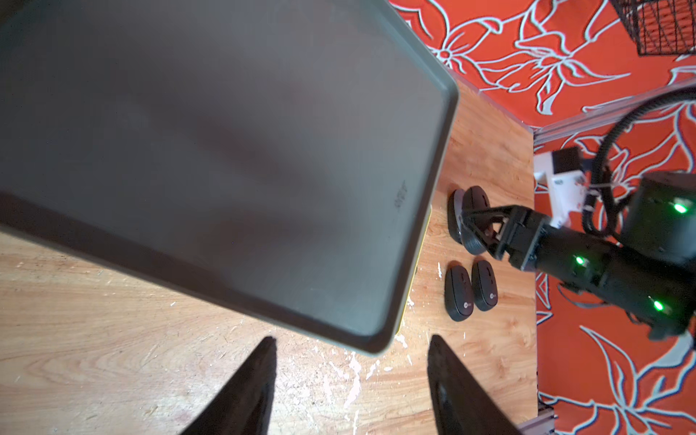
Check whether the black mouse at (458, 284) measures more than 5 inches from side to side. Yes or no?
No
